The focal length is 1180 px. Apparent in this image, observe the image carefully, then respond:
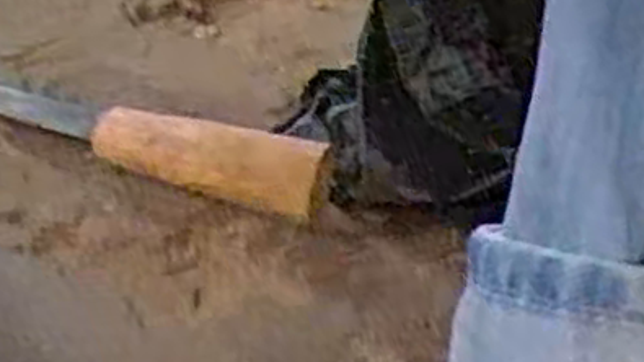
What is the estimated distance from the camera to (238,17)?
0.853 meters

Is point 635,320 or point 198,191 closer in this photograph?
point 635,320

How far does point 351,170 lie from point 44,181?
0.538 feet

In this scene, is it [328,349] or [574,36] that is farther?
[328,349]

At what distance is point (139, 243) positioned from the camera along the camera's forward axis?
2.015 ft

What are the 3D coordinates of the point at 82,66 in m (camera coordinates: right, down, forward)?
(-0.150, -0.072, 0.757)

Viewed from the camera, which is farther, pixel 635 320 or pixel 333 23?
pixel 333 23

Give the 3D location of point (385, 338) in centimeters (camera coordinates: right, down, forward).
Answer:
(3.1, 7.6, 56.9)

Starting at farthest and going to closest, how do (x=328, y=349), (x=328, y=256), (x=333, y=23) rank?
(x=333, y=23) → (x=328, y=256) → (x=328, y=349)

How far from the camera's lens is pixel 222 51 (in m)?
0.807

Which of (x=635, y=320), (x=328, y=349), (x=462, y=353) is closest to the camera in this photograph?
(x=635, y=320)

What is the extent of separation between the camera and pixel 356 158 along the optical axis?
0.654 m

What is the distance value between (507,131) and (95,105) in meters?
0.239

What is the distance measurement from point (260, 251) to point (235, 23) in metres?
0.278

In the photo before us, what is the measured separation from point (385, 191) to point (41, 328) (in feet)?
0.647

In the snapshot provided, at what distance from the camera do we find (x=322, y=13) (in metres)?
0.876

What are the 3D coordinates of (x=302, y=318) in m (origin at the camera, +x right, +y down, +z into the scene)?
(-0.009, 0.067, 0.576)

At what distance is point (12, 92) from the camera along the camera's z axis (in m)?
0.702

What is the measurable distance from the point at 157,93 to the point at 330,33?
15.5cm

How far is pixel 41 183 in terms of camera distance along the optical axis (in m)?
0.644

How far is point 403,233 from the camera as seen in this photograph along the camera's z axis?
2.069 ft

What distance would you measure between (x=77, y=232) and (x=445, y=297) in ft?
0.632

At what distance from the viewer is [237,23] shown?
2.780ft
